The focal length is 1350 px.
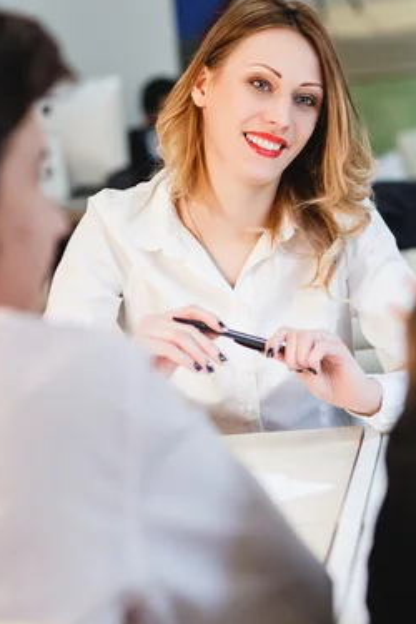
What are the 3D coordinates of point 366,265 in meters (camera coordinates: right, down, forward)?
(0.27, -0.08, 2.30)

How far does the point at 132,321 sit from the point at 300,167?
15.4 inches

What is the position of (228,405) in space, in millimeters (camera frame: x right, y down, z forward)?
(34, 153, 2233)

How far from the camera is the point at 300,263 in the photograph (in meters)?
2.30

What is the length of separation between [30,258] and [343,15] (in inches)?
224

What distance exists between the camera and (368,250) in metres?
2.29

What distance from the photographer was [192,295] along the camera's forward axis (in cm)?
229

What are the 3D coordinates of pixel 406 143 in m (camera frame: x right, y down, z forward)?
(0.97, -0.82, 6.52)

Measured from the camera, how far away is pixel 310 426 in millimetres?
2275

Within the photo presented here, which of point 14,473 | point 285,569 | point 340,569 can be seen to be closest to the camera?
point 14,473

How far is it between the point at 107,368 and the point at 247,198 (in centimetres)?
129

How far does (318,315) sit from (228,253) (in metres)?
0.18

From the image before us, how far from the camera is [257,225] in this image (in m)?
2.31

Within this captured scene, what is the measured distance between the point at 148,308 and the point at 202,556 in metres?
1.23

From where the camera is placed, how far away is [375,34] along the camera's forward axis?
659 centimetres

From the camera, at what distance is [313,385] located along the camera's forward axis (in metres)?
1.93

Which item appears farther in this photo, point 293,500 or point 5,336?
point 293,500

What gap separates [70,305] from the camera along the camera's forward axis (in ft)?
7.39

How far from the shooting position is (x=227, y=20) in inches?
89.5

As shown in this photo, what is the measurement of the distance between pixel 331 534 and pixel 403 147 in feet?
17.1

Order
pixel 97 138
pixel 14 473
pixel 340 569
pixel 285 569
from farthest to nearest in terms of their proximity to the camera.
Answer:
1. pixel 97 138
2. pixel 340 569
3. pixel 285 569
4. pixel 14 473

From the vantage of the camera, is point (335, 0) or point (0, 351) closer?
point (0, 351)

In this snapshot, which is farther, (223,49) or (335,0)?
(335,0)
